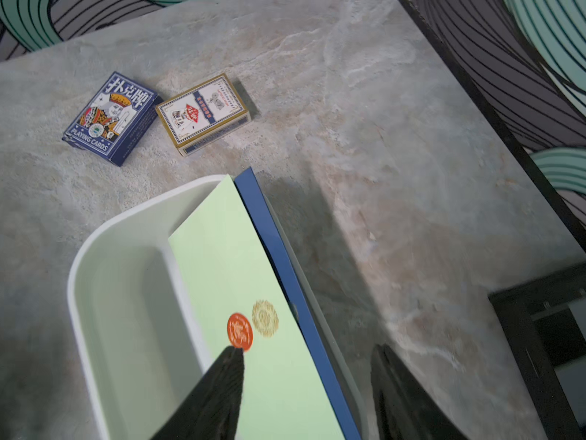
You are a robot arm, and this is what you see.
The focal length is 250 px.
Input: Would the fingertips stop short of being level with the box @ (117, 116) if the gripper moved 0.09 meters the way it points?
Output: Yep
Input: Is the gap between the gripper fingertips and the pale green envelope at most 0.3 meters, measured in a straight line?
Output: Yep
Input: right or left: where does the box @ (117, 116) have to go to get to the pale green envelope?
Output: right
Input: can you tell me if the pale green envelope is down or up from the box @ (117, 116) in the picture?
Output: down
